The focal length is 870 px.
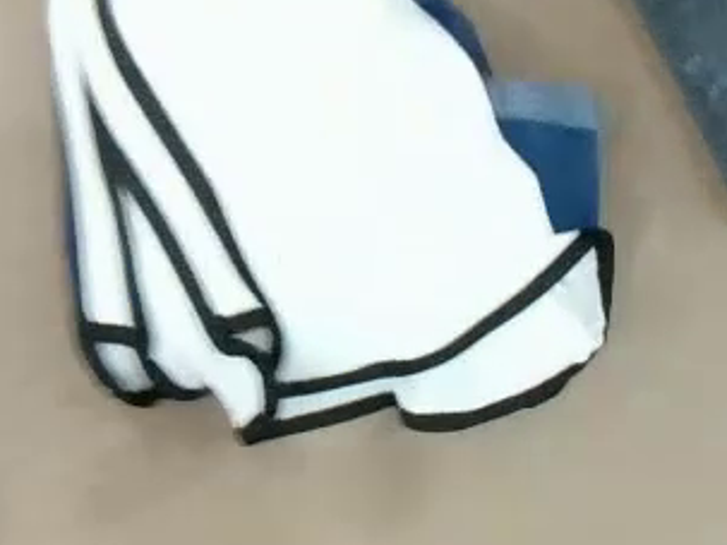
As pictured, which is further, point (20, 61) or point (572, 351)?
point (20, 61)

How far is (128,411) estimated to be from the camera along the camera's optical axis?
42.0cm

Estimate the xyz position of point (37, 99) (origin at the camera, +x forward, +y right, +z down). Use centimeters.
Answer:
(43.1, -17.3, -9.0)

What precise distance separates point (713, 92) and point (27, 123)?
359mm

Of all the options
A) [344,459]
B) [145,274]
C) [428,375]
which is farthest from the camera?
[344,459]

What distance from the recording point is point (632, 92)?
1.480 ft

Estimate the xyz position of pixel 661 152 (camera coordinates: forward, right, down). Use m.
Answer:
(0.449, 0.161, -0.066)

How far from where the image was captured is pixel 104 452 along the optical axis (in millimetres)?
417

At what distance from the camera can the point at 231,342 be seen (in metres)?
0.366

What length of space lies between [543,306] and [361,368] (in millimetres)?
88

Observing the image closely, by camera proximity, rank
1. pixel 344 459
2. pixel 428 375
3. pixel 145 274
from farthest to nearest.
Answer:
pixel 344 459, pixel 428 375, pixel 145 274

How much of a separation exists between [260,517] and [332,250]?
0.474 feet

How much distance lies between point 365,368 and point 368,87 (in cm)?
12.7

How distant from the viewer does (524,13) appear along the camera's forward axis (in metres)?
0.451

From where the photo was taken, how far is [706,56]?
0.408 metres

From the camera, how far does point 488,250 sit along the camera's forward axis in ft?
1.261

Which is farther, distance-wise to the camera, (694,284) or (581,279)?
(694,284)

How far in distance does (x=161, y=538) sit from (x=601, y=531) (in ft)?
0.747

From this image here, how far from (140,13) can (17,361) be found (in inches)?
7.30

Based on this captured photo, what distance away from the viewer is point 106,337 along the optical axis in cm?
37.0

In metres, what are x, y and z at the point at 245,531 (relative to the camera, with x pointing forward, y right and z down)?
(0.419, -0.061, 0.128)

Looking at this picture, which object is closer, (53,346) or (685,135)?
(53,346)

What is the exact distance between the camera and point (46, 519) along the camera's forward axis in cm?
41.2
